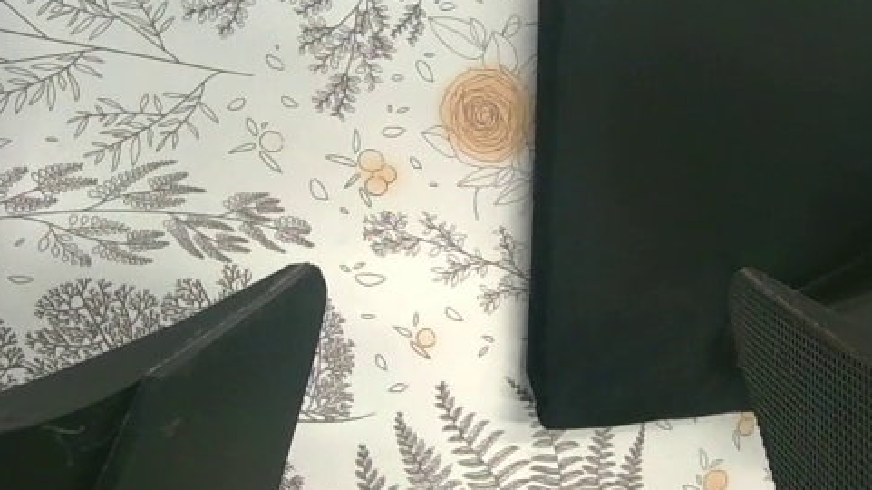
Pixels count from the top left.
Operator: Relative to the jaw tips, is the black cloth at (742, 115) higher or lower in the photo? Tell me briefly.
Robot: In the photo, the black cloth at (742, 115) appears higher than the jaw tips.
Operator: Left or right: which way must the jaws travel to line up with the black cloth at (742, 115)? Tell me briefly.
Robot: To grasp the black cloth at (742, 115), the jaws have to slide right.
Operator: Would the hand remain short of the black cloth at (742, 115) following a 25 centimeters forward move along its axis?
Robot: no
